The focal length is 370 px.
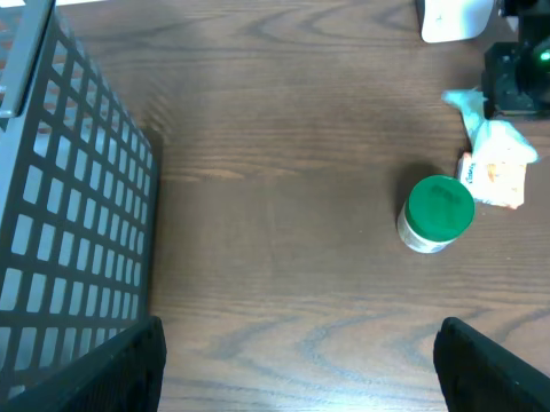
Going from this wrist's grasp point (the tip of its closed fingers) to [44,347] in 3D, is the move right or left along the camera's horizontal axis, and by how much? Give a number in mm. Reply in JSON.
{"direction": "left", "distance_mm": 164}

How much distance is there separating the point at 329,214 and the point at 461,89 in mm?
252

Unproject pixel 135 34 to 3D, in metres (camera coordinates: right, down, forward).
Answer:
(-0.222, -0.274, 0.606)

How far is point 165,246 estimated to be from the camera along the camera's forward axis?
486mm

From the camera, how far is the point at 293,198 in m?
0.480

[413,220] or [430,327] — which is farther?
[430,327]

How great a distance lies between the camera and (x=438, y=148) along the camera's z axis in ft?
1.544

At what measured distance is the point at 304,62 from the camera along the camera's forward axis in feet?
1.780

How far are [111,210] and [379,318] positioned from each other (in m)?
0.309

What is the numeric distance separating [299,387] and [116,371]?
1.247 feet

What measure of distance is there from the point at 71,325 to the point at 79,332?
0.014 meters

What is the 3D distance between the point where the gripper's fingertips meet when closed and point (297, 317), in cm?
35.4

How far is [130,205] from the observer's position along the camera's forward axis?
0.410 m

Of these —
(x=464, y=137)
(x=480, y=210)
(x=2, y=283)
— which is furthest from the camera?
(x=464, y=137)

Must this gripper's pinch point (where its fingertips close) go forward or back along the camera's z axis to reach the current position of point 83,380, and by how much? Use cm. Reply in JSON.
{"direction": "back", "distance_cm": 2.9}

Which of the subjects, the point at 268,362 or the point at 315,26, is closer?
the point at 268,362

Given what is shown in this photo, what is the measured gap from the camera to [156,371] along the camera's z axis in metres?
0.098

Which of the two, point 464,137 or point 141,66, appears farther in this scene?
point 141,66

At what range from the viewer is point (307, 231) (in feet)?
1.521

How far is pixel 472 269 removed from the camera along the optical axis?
16.56 inches

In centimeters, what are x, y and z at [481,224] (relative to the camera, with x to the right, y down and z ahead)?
(25.0, 2.3, 43.4)

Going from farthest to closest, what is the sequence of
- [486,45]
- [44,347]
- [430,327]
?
[486,45]
[430,327]
[44,347]

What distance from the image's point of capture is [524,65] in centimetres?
31.3

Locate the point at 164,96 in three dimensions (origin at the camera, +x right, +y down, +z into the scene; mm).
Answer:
(-162, -162, 560)

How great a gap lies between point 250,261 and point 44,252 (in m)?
0.238

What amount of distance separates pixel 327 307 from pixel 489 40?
0.438 metres

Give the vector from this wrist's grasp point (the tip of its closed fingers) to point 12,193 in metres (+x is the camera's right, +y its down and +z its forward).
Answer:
(-0.161, -0.041, 0.135)
